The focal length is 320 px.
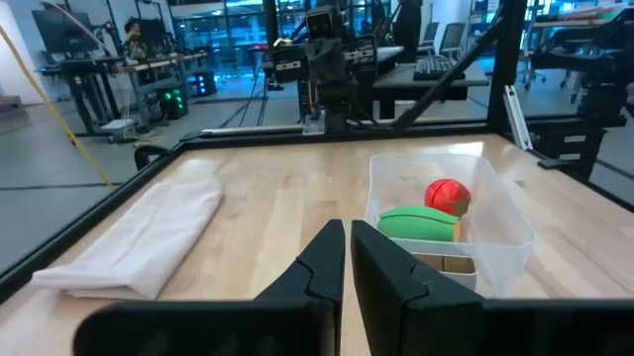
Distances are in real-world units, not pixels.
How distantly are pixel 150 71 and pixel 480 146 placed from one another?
14.030 ft

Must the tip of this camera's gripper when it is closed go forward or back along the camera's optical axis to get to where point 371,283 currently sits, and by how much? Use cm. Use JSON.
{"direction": "back", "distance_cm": 3.0}

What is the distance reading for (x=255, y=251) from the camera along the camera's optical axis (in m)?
0.380

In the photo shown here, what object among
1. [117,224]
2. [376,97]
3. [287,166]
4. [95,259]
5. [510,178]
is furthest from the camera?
[376,97]

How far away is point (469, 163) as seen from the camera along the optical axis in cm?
40.7

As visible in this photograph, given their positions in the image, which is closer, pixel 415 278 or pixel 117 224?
pixel 415 278

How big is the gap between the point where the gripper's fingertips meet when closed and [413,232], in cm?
24.1

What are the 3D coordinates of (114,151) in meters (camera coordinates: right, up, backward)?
(-2.190, 0.318, -3.397)

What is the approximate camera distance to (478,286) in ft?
0.915

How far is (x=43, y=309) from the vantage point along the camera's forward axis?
1.035ft

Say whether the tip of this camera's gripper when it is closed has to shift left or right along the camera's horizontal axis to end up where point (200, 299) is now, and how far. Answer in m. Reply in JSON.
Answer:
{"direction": "left", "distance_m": 0.133}

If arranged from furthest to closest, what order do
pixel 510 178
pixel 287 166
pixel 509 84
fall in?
pixel 509 84, pixel 287 166, pixel 510 178

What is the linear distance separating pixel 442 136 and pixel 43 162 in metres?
4.041

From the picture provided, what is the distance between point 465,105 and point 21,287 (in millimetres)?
1020

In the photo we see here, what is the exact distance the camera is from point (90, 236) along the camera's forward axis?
0.431 meters

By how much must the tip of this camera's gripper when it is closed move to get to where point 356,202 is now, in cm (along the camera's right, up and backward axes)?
(4.3, -1.1, -36.3)

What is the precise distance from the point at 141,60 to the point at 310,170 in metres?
3.949

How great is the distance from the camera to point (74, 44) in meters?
3.496

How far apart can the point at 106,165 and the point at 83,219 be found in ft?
10.050

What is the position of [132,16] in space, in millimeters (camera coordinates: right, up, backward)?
(-2231, 1971, -3780)

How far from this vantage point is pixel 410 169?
445 mm

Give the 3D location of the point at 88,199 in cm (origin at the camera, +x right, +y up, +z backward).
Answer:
(-175.7, -13.5, -241.8)

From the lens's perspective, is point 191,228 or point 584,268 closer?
point 584,268

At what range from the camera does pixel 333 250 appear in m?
0.080

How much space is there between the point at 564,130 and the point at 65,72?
14.672 ft

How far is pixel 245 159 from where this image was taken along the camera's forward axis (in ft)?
2.165

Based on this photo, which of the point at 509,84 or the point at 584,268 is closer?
the point at 584,268
